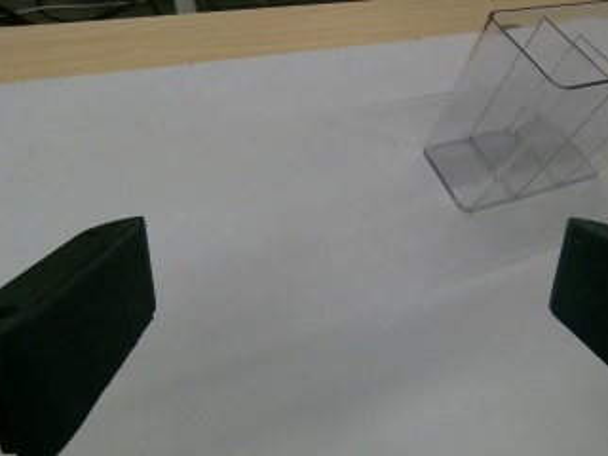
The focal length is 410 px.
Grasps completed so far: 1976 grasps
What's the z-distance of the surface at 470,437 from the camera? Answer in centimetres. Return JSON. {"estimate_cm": 19.0}
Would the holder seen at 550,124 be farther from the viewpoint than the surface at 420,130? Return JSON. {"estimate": false}
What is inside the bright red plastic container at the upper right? It's clear, not red, and looks empty.
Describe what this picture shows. A clear plastic container with dividers stands on a white surface with a wooden edge behind it, and two dark gripper fingers reach in from the sides.
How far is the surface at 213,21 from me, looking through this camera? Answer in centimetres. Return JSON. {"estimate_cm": 38.0}
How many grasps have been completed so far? 1976 grasps have been completed so far.
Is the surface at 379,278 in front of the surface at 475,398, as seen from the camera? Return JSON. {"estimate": false}
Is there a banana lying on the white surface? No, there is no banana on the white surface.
